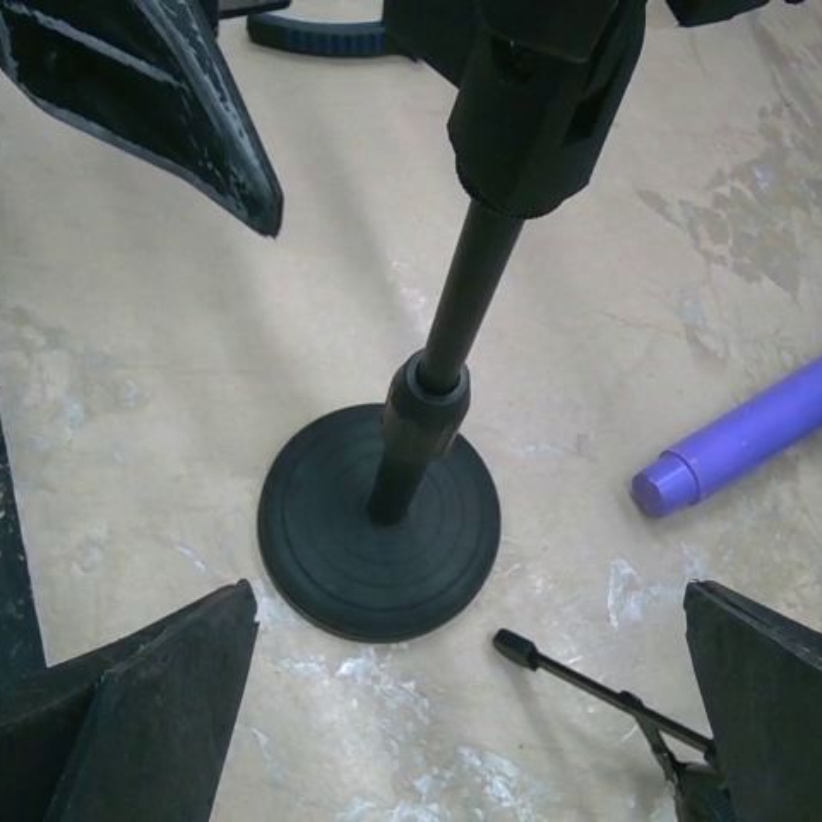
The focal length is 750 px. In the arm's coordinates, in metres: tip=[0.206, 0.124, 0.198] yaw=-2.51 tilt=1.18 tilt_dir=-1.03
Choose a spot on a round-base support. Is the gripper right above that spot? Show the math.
Round-base support: pixel (374, 581)
Going straight down, the gripper lands at: (370, 689)
Gap right in the image ≈ -0.002 m
Gap up in the image ≈ 0.043 m
Image right, in the arm's axes = (cos(yaw), sin(yaw)) = (cos(-2.51), sin(-2.51)) = (-0.807, -0.590)
Image up, in the arm's axes = (-sin(yaw), cos(yaw)) = (0.590, -0.807)
Move = gap right × image right + gap up × image up = -0.002 × (-0.807, -0.590) + 0.043 × (0.590, -0.807) = (0.027, -0.034) m
New position = tip + move = (0.206, 0.124) + (0.027, -0.034) = (0.233, 0.090) m
Length of the move = √(0.027² + (-0.034)²) = 0.043 m
Lined up (within 0.02 m)? 0.043 ≥ 0.02, so no
